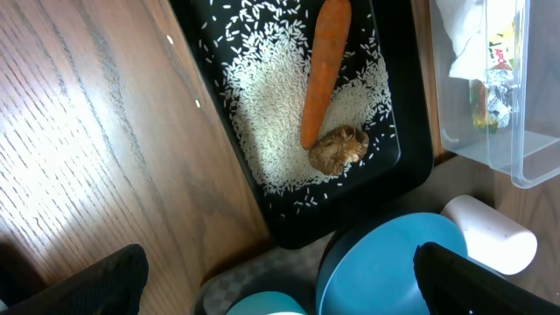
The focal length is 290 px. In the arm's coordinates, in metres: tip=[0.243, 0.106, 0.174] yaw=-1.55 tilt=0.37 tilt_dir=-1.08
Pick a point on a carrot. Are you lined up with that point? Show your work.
Carrot: at (335, 14)
Going straight down, the gripper lands at: (216, 140)
Error right in the picture ≈ 0.098 m
Error up in the picture ≈ 0.107 m
Picture right, in the arm's axes = (cos(yaw), sin(yaw)) = (cos(-1.55), sin(-1.55)) = (0.021, -1.000)
Picture up, in the arm's axes = (-sin(yaw), cos(yaw)) = (1.000, 0.021)
Move = error right × picture right + error up × picture up = 0.098 × (0.021, -1.000) + 0.107 × (1.000, 0.021) = (0.109, -0.096) m
Goal = tip + move = (0.243, 0.106) + (0.109, -0.096) = (0.352, 0.010) m
Distance to move = √(0.109² + (-0.096)²) = 0.145 m
Lined up (within 0.02 m)? 0.145 ≥ 0.02, so no
